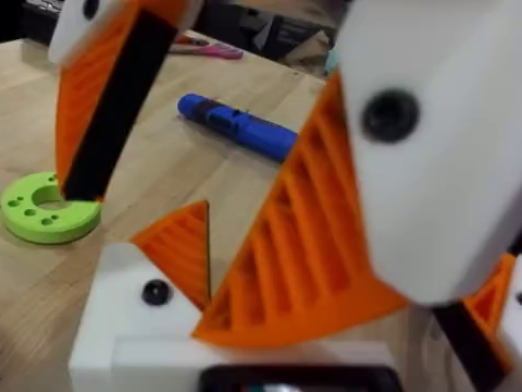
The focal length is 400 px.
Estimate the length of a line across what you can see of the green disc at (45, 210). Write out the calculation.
Physical span ≈ 8.5 cm
Opposite edges: (9, 187), (83, 235)
Span in pixels = √((83 - 9)² + (235 - 187)²) = 88 px
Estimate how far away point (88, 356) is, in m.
0.09
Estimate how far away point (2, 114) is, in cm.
50.7
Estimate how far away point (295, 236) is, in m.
0.11
